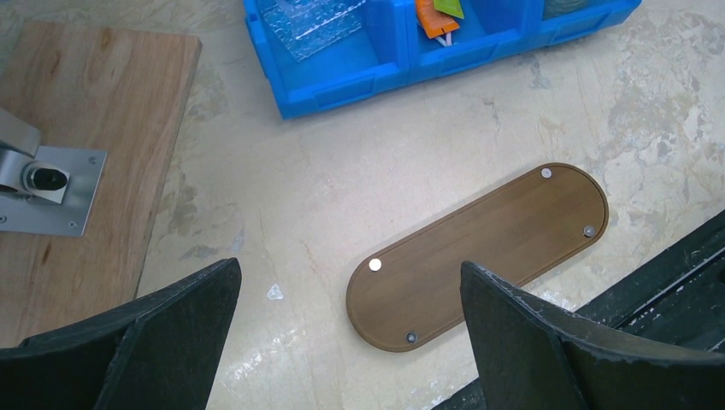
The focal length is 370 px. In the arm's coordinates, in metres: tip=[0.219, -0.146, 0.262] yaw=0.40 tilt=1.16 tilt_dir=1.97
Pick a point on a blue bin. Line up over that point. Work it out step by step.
Blue bin: pixel (386, 57)
Going straight down, the gripper lands at: (356, 304)
Error right in the picture ≈ 0.030 m
Error up in the picture ≈ 0.282 m
Picture right, in the arm's axes = (cos(yaw), sin(yaw)) = (cos(0.40), sin(0.40)) = (0.921, 0.389)
Picture up, in the arm's axes = (-sin(yaw), cos(yaw)) = (-0.389, 0.921)
Move = error right * picture right + error up * picture up = 0.030 * (0.921, 0.389) + 0.282 * (-0.389, 0.921) = (-0.082, 0.271) m
Goal = tip + move = (0.219, -0.146) + (-0.082, 0.271) = (0.137, 0.125) m
Distance to move = sqrt((-0.082)^2 + 0.271^2) = 0.283 m
Lined up before moving (within 0.02 m)? 0.283 >= 0.02, so no
